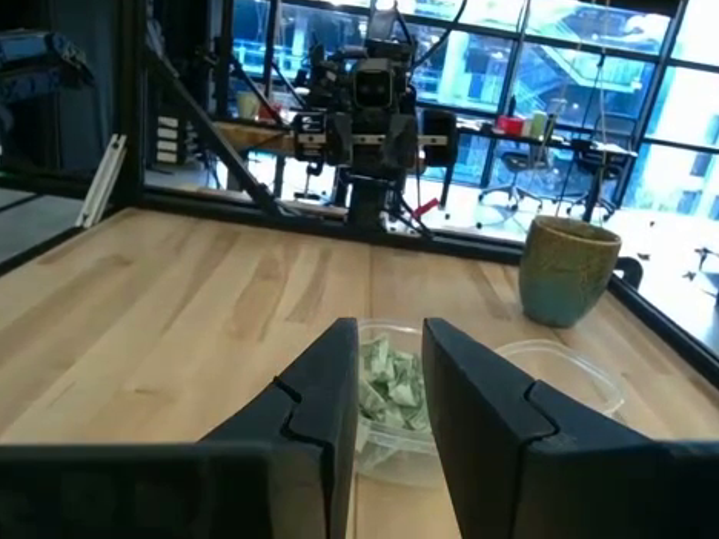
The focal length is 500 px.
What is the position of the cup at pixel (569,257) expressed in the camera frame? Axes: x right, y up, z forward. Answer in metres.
(0.228, 0.002, 0.533)

